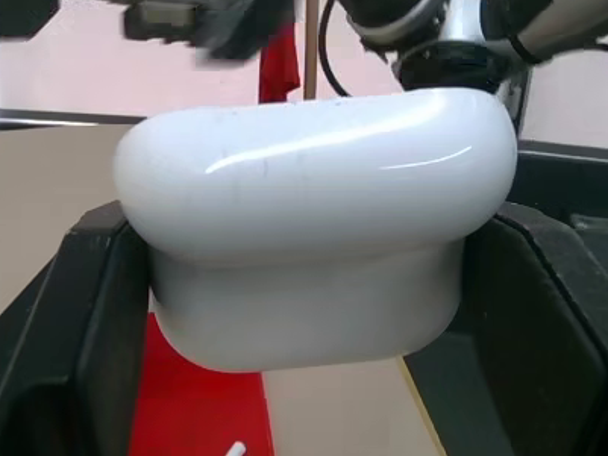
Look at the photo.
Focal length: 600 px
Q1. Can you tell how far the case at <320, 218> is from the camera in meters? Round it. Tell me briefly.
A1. I'd estimate 0.08 meters.

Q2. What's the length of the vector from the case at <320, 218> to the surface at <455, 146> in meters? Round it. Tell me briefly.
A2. approx 0.02 meters

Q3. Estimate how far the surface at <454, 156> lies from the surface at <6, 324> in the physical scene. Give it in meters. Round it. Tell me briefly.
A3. Roughly 0.06 meters.

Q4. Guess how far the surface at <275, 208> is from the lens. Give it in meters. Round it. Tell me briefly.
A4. Depth: 0.08 meters.

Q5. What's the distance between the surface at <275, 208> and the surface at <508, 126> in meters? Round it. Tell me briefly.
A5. ~0.03 meters

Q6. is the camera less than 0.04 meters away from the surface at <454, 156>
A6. no

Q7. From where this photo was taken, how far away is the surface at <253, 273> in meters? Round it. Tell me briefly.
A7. The surface at <253, 273> sits about 0.09 meters away.

